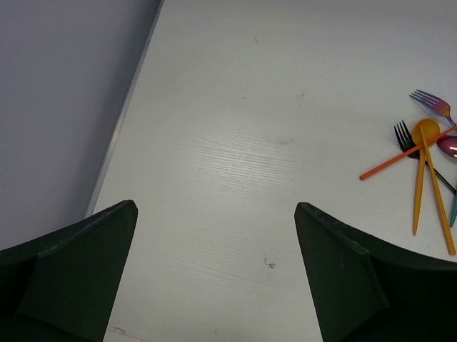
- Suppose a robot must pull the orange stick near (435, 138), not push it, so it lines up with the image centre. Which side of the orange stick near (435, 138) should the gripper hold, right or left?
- left
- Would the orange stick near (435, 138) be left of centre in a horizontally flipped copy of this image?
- yes
